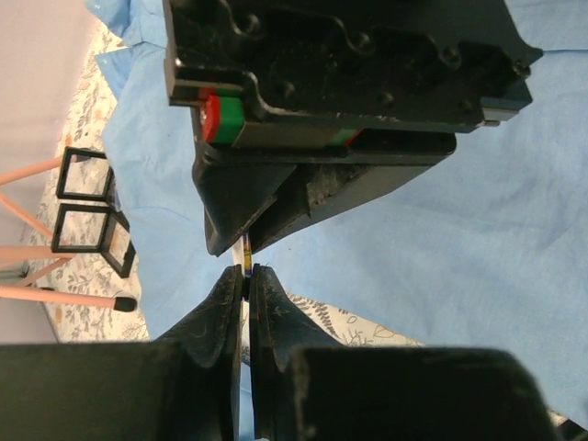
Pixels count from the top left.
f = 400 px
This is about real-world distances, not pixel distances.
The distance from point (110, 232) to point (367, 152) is 52 centimetres.
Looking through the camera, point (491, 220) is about 25 centimetres away.
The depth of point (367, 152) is 8 centimetres.
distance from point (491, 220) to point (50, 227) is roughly 69 centimetres
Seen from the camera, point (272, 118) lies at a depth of 6 centimetres.
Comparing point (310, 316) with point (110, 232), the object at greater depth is point (110, 232).
